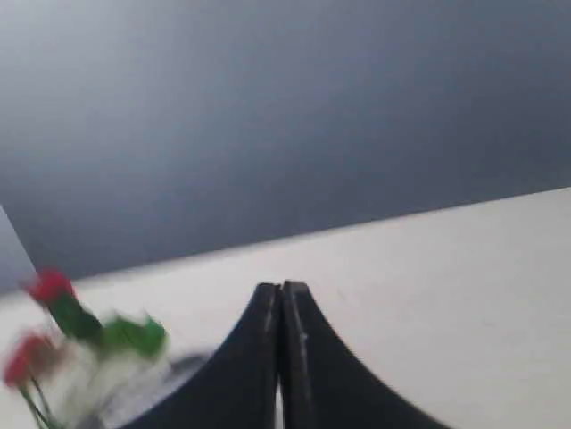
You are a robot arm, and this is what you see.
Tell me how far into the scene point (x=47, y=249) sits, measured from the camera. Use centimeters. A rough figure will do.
120 cm.
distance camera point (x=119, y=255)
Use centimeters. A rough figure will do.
116 cm.
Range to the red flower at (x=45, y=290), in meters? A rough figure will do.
0.58 m.
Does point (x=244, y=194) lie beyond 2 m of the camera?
No.
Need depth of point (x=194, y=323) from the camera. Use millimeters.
587 mm.
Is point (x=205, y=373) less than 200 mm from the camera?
Yes.
